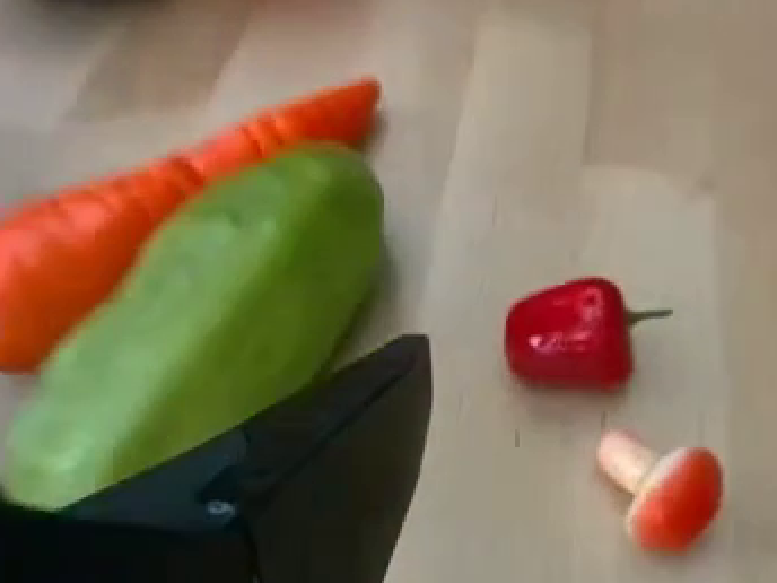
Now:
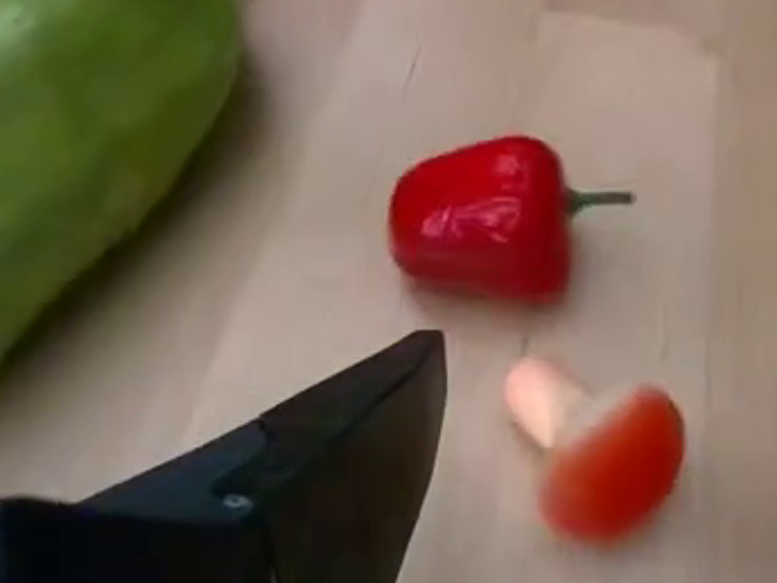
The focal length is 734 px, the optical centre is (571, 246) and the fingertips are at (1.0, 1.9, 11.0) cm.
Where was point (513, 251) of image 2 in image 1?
[598, 359]
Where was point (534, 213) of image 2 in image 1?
[608, 331]
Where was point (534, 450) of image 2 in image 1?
[622, 495]
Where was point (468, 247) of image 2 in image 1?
[567, 358]
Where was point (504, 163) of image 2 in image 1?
[585, 298]
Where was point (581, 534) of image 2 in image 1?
[657, 552]
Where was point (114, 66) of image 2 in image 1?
[329, 253]
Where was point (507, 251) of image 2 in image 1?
[594, 360]
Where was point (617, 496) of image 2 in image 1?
[686, 520]
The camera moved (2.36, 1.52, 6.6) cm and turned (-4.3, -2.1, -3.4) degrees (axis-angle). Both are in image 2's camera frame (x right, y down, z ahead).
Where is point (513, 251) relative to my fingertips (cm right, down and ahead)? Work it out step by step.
In image 1: (598, 359)
Lens distortion: small
With the camera's turn undone = (598, 359) rotated by (4.3, 2.1, 3.4) degrees = (620, 306)
Disparity in x = 620 - 513 = 107 px
Pixels from centre = 620 - 571 = 49 px
Depth = (focal length · move right - pixels from centre · move ahead) / disparity = (734 · 2.36 - 49 · 6.6) / 107 = (1732.24 - 323.4) / 107 = 1408.84 / 107 = 13.2 cm
Right of the camera = (x - centre x) · depth / focal length = (513 - 571) · 13.2 / 734 = -1.0 cm
Down from the camera = (y - centre y) · depth / focal length = (251 - 246) · 13.2 / 734 = 0.1 cm
From the fingertips = (right, down, depth) - fingertips = (-1.0, 0.1, 13.2) - (1.0, 1.9, 11.0) = (-2.0, -1.8, 2.2) cm
Would the fingertips close on that exact spot? no
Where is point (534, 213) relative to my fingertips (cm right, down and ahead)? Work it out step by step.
In image 1: (608, 331)
Lens distortion: small
With the camera's turn undone = (608, 331) rotated by (4.3, 2.1, 3.4) degrees = (631, 279)
Disparity in x = 631 - 534 = 97 px
Pixels from centre = 631 - 571 = 60 px
Depth = (focal length · move right - pixels from centre · move ahead) / disparity = (734 · 2.36 - 60 · 6.6) / 97 = (1732.24 - 396) / 97 = 1336.24 / 97 = 13.8 cm
Right of the camera = (x - centre x) · depth / focal length = (534 - 571) · 13.8 / 734 = -0.7 cm
Down from the camera = (y - centre y) · depth / focal length = (213 - 246) · 13.8 / 734 = -0.6 cm
From the fingertips = (right, down, depth) - fingertips = (-0.7, -0.6, 13.8) - (1.0, 1.9, 11.0) = (-1.7, -2.5, 2.8) cm
Would the fingertips close on that exact spot? no
